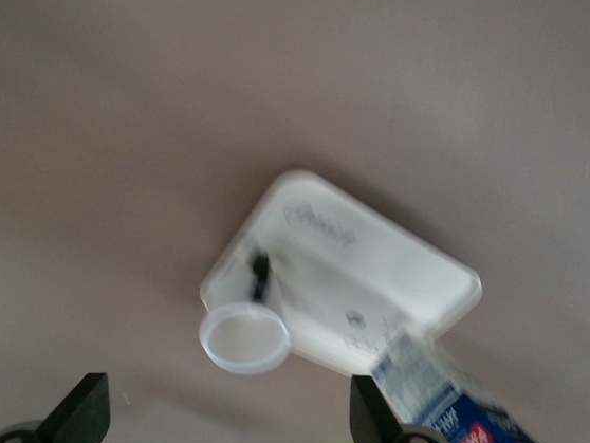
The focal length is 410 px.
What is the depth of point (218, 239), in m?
0.477
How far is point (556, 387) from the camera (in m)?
0.628
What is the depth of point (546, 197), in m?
0.457
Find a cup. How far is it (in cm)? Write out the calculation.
Pixel: (244, 338)
Endpoints: (230, 273), (252, 373)
Size in pixels = √((252 - 230)² + (373 - 273)²) = 102 px
True size ≈ 11.8 cm
Depth = focal length · true size / size in pixels = 410 · 11.8 / 102 = 47.4 cm
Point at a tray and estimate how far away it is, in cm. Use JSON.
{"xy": [380, 270], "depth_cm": 50.2}
